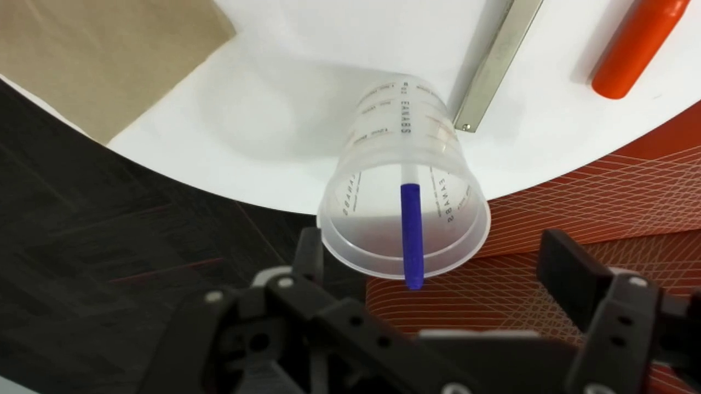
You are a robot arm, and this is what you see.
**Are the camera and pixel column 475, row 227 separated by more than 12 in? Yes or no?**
No

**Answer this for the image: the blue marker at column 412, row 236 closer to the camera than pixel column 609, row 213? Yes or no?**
Yes

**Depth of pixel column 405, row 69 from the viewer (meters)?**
0.273 m

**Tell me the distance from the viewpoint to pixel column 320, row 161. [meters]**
0.334 m

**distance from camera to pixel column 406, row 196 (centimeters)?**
25.7 cm

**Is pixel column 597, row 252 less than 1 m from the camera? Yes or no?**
Yes

